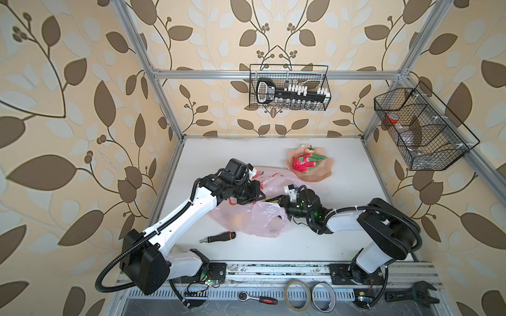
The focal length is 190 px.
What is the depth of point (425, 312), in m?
0.680
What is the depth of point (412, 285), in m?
0.738
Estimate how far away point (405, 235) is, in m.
0.459
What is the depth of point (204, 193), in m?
0.524
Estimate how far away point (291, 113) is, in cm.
112.7
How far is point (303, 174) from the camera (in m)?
1.023
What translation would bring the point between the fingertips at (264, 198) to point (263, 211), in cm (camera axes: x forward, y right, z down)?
-5.4, -0.5, 3.6
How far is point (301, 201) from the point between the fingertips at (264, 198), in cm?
14.5
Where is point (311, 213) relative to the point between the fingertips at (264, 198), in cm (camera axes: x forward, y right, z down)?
-6.2, 16.5, 4.0
